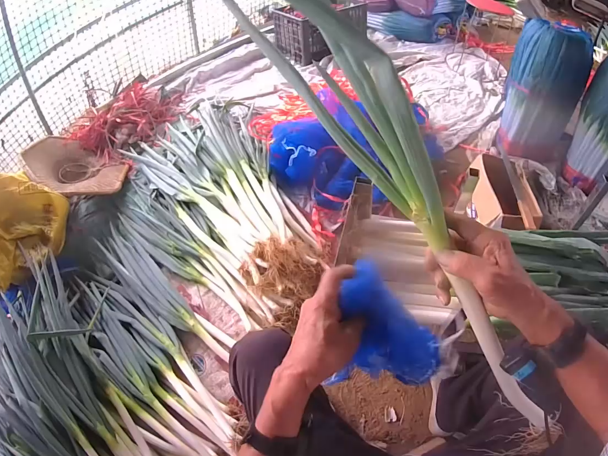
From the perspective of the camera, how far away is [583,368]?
251 millimetres

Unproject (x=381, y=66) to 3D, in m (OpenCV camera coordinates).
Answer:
(0.067, -0.152, 0.287)

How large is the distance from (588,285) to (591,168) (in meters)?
0.773

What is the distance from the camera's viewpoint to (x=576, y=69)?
2.775ft

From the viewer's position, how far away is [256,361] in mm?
487

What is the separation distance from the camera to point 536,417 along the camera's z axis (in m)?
0.331

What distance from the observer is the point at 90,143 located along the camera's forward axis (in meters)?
1.350

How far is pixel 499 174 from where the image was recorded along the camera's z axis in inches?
37.84

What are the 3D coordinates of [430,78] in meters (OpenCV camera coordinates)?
(0.665, -0.830, 1.646)

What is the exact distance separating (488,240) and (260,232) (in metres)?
0.766

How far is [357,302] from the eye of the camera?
380mm

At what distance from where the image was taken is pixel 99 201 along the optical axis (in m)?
1.257

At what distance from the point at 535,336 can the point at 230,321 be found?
0.830 metres

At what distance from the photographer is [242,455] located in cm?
31.2

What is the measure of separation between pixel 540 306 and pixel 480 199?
2.508 feet

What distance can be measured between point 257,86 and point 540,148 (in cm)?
143.5

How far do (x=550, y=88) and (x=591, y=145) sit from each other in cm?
31.7

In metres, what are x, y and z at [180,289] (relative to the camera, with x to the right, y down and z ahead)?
(-0.402, 0.194, 1.027)
